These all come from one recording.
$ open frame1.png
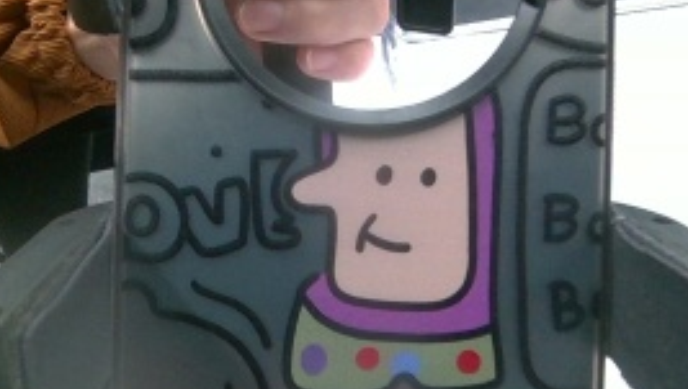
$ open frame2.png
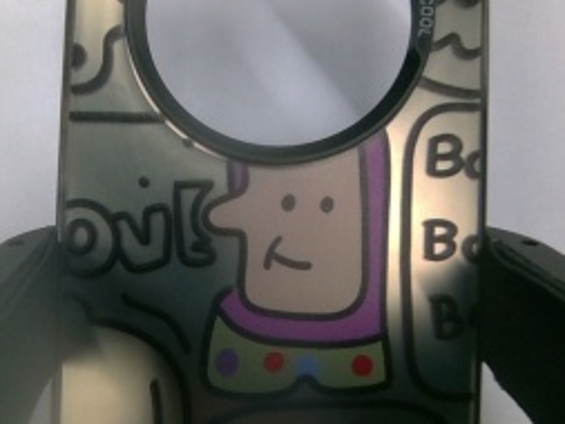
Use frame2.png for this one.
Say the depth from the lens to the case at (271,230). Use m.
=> 0.077
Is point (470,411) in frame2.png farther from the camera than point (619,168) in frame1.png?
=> nope
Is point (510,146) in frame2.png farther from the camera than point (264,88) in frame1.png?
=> yep
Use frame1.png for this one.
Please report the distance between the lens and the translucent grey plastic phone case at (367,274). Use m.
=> 0.080
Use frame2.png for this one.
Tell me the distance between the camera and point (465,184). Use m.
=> 0.082
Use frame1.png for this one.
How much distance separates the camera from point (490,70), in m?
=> 0.077
